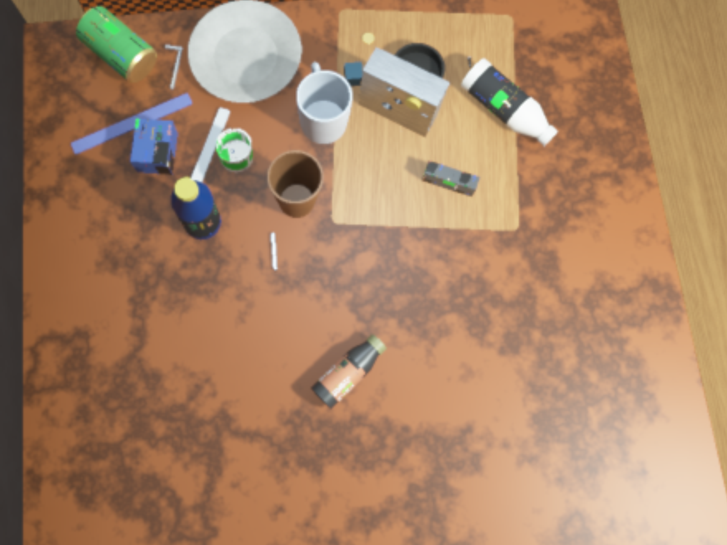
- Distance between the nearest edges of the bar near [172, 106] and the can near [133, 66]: 5 cm
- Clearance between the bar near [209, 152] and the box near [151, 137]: 3 cm
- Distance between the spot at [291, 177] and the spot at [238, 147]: 11 cm
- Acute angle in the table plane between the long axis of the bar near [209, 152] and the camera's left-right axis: 72 degrees
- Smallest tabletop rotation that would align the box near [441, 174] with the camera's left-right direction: 18 degrees
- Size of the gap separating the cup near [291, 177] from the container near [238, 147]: 6 cm
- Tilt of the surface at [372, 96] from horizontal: 90 degrees
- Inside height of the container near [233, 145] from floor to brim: 4 cm
